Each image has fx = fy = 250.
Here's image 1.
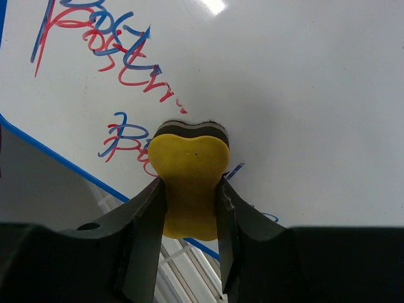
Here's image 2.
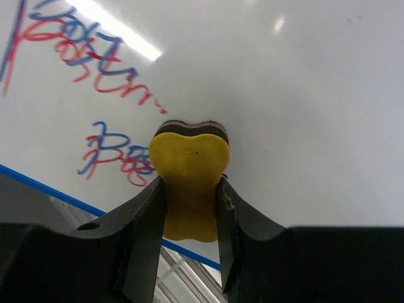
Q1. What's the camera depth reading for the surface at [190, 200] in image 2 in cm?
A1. Approximately 13.3 cm

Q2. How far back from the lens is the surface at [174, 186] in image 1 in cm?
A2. Approximately 13.0 cm

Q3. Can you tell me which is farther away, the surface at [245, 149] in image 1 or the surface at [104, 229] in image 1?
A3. The surface at [245, 149] in image 1

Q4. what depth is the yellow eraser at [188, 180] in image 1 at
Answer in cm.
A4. Approximately 12.8 cm

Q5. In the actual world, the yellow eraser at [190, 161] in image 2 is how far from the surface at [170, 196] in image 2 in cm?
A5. Approximately 2.5 cm

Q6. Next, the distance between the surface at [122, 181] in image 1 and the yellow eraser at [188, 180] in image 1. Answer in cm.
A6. Approximately 5.9 cm

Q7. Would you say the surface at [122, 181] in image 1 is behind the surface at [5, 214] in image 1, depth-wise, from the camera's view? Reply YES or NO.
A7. NO

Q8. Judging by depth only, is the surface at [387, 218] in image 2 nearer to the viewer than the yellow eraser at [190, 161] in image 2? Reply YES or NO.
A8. NO

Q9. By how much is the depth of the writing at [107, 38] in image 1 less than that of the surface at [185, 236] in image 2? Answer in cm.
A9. 3.2 cm

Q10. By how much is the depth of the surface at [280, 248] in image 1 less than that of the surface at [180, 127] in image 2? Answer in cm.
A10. 8.3 cm

